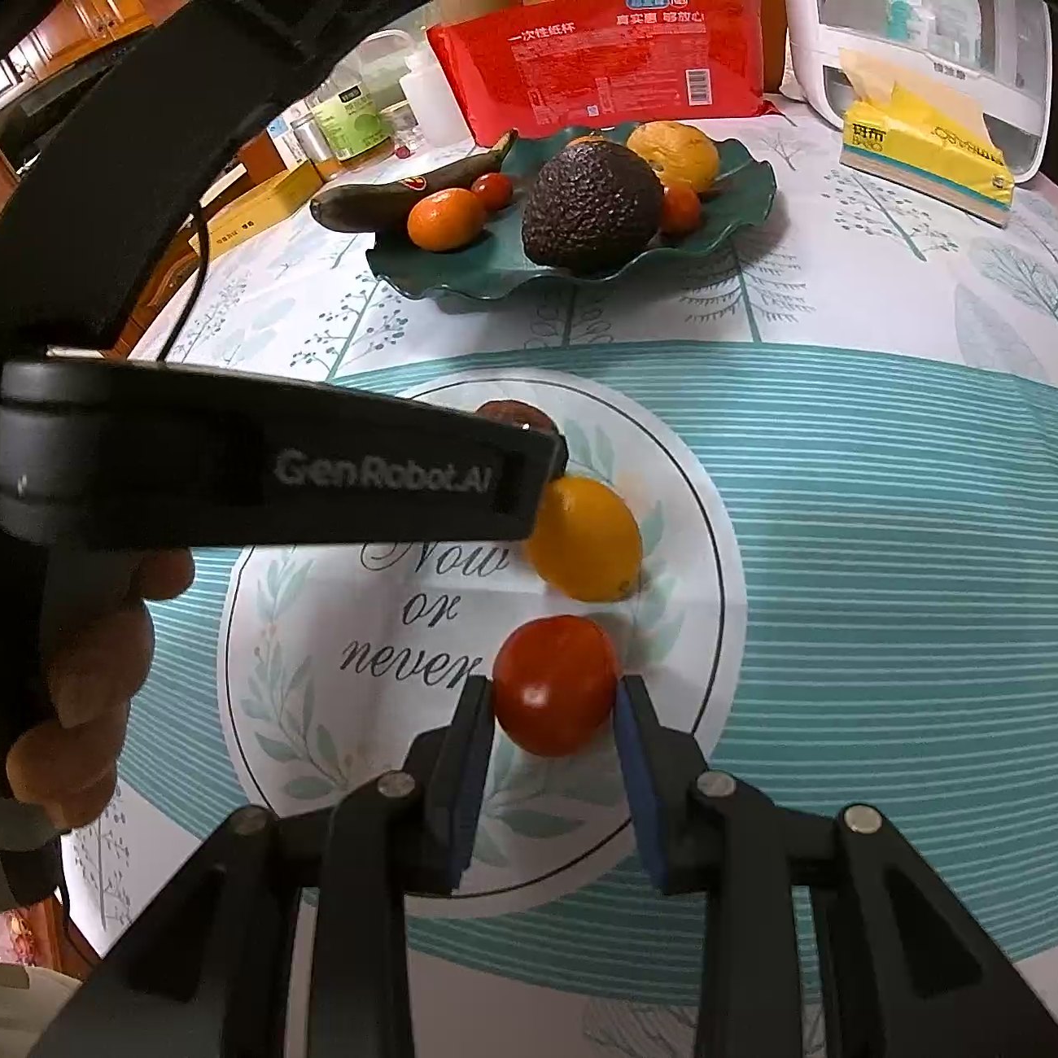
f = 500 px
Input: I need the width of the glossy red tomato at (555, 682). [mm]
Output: The glossy red tomato at (555, 682) has a width of 30 millimeters.
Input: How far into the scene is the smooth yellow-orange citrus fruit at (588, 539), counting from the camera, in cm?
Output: The estimated depth of the smooth yellow-orange citrus fruit at (588, 539) from the camera is 12.8 centimeters.
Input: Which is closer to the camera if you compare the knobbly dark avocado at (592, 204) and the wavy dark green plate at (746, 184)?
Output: Comparing the knobbly dark avocado at (592, 204) with the wavy dark green plate at (746, 184), the nearer to the camera is the knobbly dark avocado.
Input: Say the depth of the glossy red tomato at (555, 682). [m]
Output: The estimated depth of the glossy red tomato at (555, 682) from the camera is 0.113 meters.
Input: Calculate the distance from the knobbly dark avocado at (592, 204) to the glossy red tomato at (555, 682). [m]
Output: The real-world distance between the knobbly dark avocado at (592, 204) and the glossy red tomato at (555, 682) is approximately 0.188 meters.
